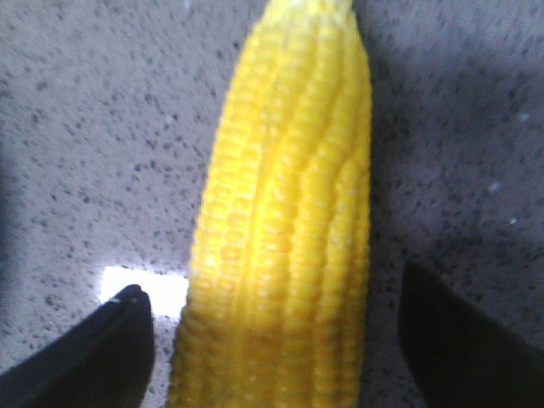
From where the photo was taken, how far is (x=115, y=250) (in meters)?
0.157

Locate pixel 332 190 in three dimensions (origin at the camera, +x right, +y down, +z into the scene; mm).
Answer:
(15, -3, 107)

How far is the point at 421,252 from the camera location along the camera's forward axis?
0.142m

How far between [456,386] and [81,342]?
0.074 meters

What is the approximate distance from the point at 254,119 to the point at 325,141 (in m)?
0.019

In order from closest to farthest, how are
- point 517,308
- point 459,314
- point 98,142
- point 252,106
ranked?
point 459,314 → point 252,106 → point 517,308 → point 98,142

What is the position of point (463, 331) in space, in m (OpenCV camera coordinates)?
(0.037, 0.025, 0.085)

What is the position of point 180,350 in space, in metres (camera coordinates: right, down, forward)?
(-0.023, 0.037, 0.110)

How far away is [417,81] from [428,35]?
0.64 inches

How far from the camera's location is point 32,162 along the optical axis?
0.538 feet

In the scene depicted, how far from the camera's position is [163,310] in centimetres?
15.3

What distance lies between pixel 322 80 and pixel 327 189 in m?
0.028

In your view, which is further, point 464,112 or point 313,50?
point 464,112

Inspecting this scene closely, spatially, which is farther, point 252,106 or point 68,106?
point 68,106

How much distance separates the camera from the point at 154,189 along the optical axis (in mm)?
157

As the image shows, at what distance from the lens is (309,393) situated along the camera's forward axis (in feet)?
0.332

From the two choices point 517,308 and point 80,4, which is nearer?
point 517,308

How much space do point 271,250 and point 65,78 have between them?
0.115 m

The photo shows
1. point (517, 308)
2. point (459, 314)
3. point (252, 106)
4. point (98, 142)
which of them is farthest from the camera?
point (98, 142)

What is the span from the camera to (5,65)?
168 mm

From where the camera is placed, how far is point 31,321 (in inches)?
6.32

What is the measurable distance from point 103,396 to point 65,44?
133 millimetres

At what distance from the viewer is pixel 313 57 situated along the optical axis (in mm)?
111
